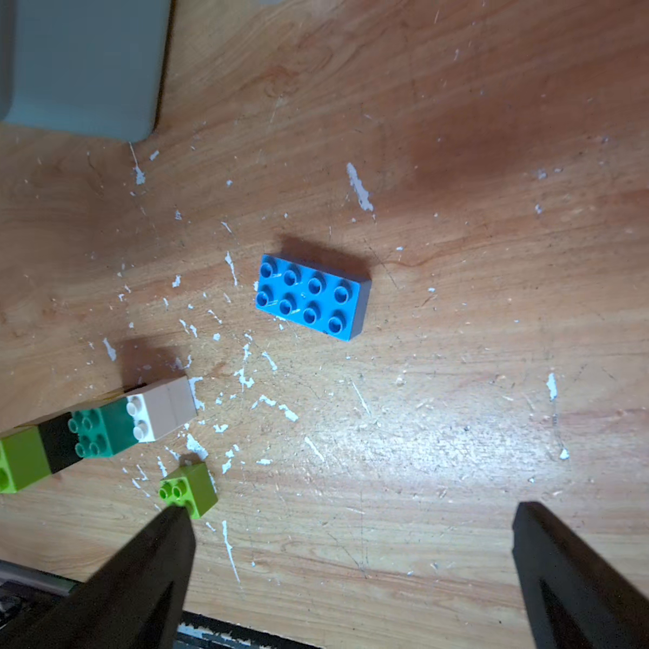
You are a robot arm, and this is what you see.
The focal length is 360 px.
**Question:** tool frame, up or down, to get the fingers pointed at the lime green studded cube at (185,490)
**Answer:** down

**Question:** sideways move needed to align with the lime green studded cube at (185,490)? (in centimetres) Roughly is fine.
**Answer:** left 13cm

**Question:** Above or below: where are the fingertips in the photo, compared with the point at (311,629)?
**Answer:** above

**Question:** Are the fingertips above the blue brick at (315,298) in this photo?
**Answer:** no

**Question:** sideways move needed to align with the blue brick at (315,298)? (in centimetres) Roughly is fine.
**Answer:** left 2cm

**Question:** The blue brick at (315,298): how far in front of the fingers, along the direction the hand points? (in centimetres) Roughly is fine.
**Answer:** ~12cm

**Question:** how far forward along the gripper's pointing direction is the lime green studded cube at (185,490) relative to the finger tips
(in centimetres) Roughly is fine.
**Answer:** ~13cm

